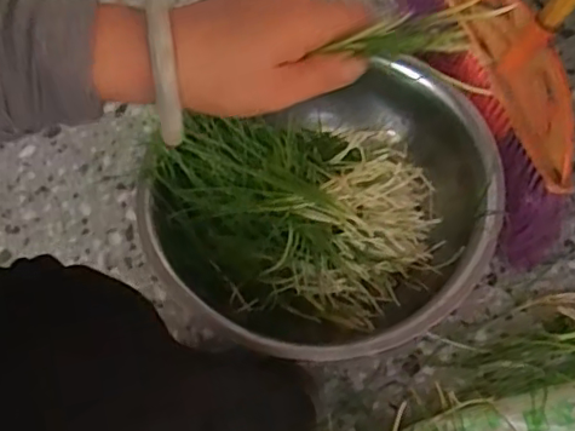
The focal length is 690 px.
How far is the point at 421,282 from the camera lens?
27.14 inches

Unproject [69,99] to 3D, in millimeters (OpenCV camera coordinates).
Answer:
(-102, -54, 325)

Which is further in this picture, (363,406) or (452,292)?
(363,406)

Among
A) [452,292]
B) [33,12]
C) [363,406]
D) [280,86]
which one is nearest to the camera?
[33,12]

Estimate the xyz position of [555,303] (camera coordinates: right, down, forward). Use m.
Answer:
(0.269, 0.088, 0.688)

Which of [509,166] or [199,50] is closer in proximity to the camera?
[199,50]

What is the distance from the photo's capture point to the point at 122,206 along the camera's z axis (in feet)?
2.568

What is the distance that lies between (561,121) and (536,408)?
266 millimetres

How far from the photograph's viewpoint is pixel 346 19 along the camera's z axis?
1.105 ft

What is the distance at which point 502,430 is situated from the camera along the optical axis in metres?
0.626

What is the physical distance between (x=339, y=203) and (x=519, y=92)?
0.210 m

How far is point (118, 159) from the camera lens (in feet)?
2.669

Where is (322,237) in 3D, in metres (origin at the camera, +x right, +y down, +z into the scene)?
(0.033, 0.021, 0.655)

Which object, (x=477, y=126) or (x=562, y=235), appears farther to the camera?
(x=562, y=235)

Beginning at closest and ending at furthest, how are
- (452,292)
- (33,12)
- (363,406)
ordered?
(33,12) → (452,292) → (363,406)

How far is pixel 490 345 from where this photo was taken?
0.677m

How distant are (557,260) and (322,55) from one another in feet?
1.539

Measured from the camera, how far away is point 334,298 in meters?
0.677

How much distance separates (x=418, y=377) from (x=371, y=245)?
137 millimetres

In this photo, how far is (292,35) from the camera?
33.5 centimetres

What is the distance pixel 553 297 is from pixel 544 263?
38 millimetres

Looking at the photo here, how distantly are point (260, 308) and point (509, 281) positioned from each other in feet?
0.839

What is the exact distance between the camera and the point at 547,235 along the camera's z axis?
0.666 meters
